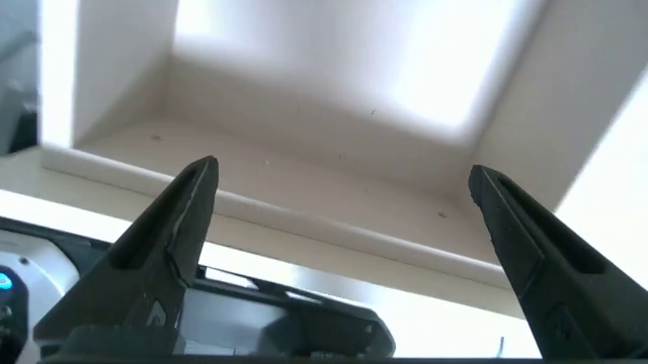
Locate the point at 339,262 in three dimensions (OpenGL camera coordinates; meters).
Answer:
(0.011, -0.051, -0.208)

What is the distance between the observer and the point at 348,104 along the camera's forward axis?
339mm

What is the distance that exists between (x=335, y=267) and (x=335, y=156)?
173 millimetres

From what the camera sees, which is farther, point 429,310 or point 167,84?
point 167,84

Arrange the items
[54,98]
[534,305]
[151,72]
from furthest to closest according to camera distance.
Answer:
[151,72] → [54,98] → [534,305]

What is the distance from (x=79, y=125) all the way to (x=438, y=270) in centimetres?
26.1

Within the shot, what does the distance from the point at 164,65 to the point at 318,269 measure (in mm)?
247

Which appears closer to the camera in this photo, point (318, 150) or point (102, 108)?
point (102, 108)

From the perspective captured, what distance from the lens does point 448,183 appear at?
36.4 cm

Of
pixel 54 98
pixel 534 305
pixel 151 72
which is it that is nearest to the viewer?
pixel 534 305

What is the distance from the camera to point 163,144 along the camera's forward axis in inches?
10.38

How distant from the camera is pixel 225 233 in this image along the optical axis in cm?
20.2

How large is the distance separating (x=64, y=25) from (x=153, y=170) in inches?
3.77

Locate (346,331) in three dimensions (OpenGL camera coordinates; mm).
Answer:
(25, -154, -340)

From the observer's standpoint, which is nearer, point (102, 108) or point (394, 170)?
point (102, 108)

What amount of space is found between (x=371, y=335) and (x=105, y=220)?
27.0 centimetres

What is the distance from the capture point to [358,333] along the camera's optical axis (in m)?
0.341

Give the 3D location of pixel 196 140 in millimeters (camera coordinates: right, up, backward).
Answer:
(-110, 37, -290)

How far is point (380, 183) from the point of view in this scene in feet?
1.152

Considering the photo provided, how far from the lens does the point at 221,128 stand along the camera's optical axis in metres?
0.342

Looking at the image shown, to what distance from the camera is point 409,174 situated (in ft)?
1.197

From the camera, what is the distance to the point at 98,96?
0.228 m

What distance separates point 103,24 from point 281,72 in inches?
5.93
